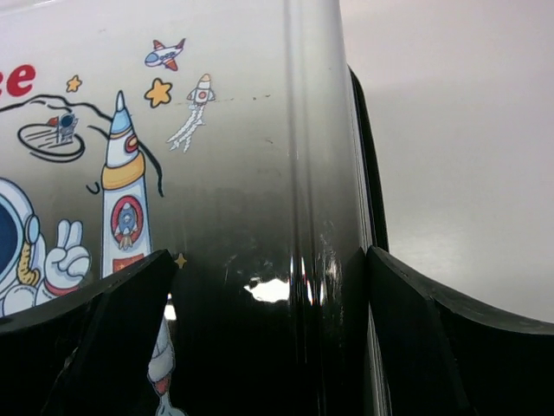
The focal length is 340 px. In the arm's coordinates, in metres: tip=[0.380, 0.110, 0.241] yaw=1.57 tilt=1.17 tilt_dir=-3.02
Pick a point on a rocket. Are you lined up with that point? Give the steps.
Rocket: pixel (125, 199)
Where the gripper would land, going straight down: (266, 254)
Offset right in the image ≈ -0.063 m
Offset up in the image ≈ 0.027 m
Image right, in the arm's axes = (cos(yaw), sin(yaw)) = (cos(1.57), sin(1.57)) = (0.001, 1.000)
Image up, in the arm's axes = (-sin(yaw), cos(yaw)) = (-1.000, 0.001)
Move = offset right × image right + offset up × image up = -0.063 × (0.001, 1.000) + 0.027 × (-1.000, 0.001) = (-0.027, -0.063) m
Target = tip + move = (0.380, 0.110) + (-0.027, -0.063) = (0.353, 0.047) m
Distance to move = √((-0.027)² + (-0.063)²) = 0.069 m
Lined up (within 0.02 m)? 0.069 ≥ 0.02, so no
